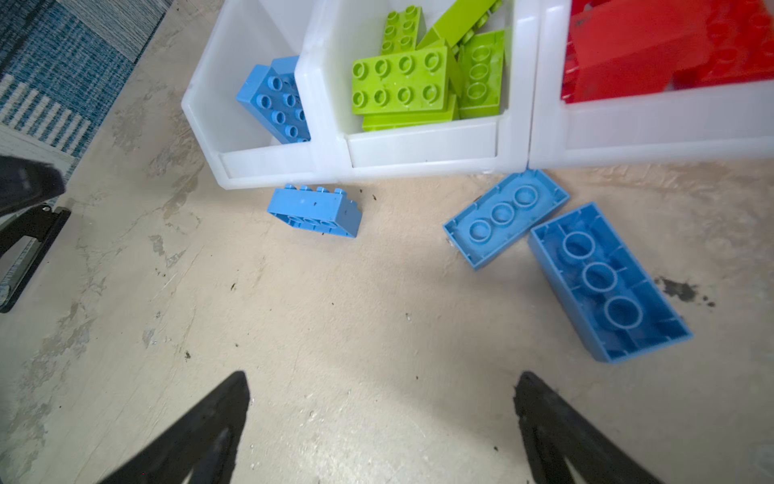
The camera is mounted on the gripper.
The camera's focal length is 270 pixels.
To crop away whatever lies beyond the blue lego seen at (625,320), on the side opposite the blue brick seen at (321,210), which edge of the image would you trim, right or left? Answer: right
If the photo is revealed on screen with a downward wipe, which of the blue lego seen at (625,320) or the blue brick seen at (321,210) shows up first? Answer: the blue brick
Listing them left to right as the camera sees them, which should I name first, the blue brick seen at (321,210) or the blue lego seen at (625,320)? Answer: the blue brick
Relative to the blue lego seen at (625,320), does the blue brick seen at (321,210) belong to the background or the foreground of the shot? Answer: the background
